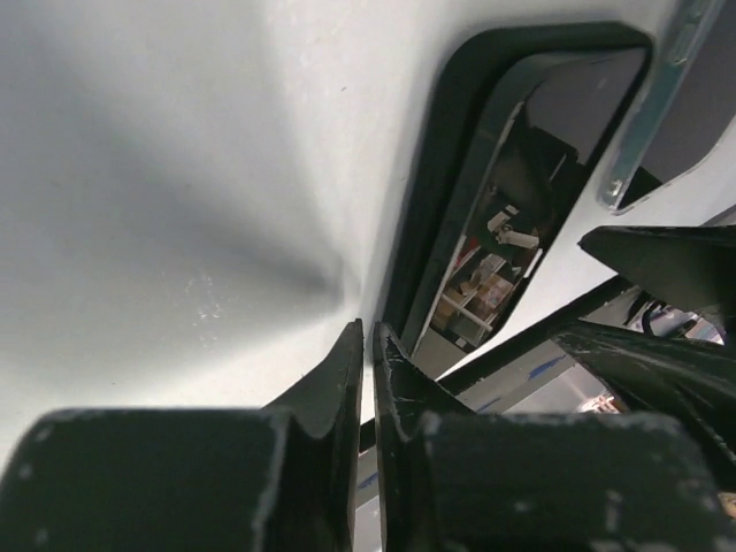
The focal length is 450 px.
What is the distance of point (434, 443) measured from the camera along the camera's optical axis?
1.31 inches

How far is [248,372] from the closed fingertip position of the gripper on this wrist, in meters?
0.042

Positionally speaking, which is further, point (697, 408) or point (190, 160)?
point (697, 408)

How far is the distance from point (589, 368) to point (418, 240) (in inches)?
3.40

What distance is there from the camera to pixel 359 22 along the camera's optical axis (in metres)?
0.088

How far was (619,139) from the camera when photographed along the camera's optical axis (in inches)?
7.17

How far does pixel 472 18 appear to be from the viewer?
0.102 metres

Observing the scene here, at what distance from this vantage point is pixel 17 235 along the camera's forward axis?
81 millimetres

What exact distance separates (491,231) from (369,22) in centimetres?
7.9

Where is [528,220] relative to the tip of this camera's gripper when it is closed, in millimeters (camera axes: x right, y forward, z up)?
(57, 8, 39)

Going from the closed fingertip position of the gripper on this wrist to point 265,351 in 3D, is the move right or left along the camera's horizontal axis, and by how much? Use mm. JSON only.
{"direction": "left", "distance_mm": 34}

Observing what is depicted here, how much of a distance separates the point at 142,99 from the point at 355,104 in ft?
0.146

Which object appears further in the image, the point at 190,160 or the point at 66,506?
the point at 190,160

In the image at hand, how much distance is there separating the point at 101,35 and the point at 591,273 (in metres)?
0.294

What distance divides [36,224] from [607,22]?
15.0 centimetres

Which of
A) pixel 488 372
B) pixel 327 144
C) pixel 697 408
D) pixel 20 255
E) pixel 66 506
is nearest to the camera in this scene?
pixel 66 506

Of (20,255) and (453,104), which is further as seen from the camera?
(453,104)

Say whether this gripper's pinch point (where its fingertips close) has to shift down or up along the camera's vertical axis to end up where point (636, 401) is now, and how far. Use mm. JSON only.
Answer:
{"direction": "down", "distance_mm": 28}

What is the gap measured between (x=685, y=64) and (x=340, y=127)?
0.421ft

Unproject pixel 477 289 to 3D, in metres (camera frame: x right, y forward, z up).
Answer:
(0.041, 0.176, -0.004)

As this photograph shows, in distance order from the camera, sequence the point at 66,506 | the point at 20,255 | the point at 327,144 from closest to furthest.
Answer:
the point at 66,506, the point at 20,255, the point at 327,144

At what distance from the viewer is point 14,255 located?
0.083 metres

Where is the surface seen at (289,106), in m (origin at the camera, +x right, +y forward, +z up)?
(-0.017, 0.093, 0.036)

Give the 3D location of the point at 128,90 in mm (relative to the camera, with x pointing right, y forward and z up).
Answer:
(-41, 75, 32)

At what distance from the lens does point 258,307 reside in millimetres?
132

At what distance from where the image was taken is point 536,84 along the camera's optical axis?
0.341 feet

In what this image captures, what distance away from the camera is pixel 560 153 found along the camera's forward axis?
0.450 ft
